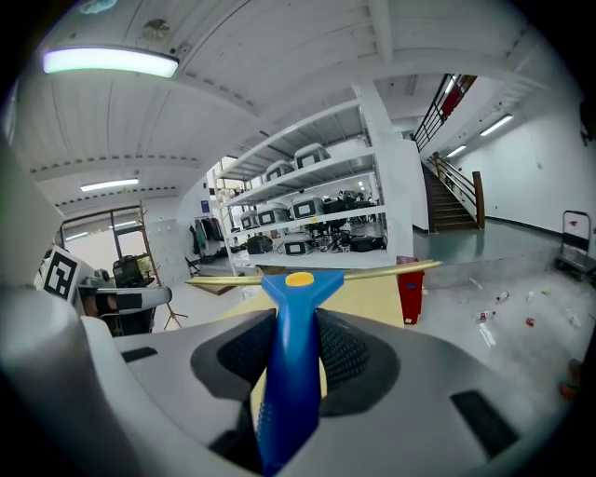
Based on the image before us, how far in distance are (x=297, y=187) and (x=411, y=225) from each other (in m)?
1.353

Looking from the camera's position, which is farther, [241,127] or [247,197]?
[241,127]

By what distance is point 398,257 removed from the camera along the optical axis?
1.174 metres

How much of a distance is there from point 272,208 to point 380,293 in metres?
1.274

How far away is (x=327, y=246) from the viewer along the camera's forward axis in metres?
1.609

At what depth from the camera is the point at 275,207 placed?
145.8 cm

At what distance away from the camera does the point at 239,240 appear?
5.317m

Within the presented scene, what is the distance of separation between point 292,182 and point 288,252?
2.562 feet

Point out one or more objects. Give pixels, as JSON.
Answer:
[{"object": "blade", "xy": [317, 277]}, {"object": "blue handle", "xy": [291, 368]}]

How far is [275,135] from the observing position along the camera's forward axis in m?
1.120

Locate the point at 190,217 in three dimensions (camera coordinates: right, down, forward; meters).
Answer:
(-3.268, -0.758, 3.671)

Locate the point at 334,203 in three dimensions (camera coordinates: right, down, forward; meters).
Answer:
(0.358, -0.368, 1.284)

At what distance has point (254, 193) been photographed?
1401 millimetres

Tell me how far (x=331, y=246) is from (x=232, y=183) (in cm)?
471.9

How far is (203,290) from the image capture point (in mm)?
2511

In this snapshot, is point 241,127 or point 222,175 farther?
point 241,127

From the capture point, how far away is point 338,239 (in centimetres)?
140.0

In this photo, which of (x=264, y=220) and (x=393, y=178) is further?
(x=264, y=220)
